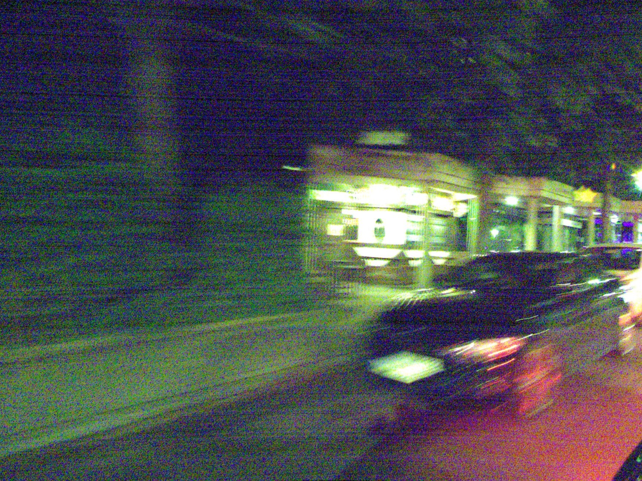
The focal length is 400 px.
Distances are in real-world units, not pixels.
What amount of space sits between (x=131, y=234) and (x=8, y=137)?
1.74m

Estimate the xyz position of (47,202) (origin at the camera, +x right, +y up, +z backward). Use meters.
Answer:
(-3.17, 0.43, -4.80)

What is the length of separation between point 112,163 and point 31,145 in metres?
0.83

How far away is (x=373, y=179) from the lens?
10.2 metres

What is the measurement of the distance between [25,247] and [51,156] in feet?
4.74

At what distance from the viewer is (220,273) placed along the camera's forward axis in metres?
6.17

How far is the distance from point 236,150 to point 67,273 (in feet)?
20.2

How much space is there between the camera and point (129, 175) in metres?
5.16

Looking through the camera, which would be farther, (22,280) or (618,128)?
(618,128)

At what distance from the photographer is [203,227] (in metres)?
6.23

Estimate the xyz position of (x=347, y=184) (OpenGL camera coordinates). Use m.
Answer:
(0.81, 1.65, -12.09)

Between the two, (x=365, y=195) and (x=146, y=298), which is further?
(x=365, y=195)

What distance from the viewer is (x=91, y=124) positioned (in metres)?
5.37

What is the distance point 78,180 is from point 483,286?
5.59 metres

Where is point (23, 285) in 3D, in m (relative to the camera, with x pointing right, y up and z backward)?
(-3.46, -0.50, -4.83)

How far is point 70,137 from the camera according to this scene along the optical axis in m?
4.92

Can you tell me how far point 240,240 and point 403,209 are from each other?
6.56 m

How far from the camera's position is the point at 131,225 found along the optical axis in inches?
217

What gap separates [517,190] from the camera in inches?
518

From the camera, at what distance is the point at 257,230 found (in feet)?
21.4

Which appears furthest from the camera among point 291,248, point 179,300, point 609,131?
point 609,131

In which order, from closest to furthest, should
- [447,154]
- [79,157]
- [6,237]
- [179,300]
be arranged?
1. [6,237]
2. [79,157]
3. [179,300]
4. [447,154]

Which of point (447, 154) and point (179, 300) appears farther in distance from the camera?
point (447, 154)
